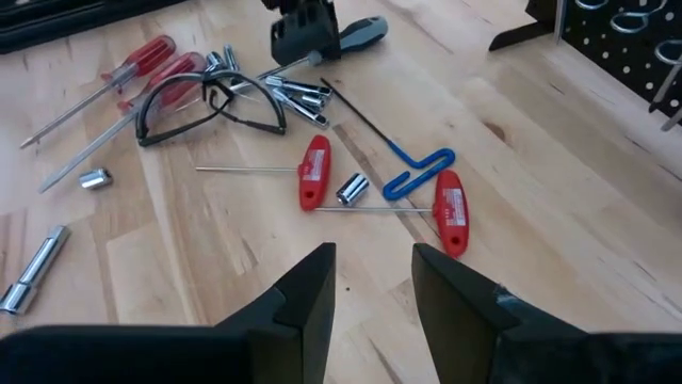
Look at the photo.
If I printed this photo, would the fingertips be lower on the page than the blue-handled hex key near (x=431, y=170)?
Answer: yes
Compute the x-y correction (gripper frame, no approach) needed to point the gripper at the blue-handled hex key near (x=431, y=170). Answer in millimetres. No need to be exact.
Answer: right by 67 millimeters; down by 31 millimeters
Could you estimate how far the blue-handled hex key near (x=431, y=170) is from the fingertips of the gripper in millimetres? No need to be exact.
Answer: 210 millimeters
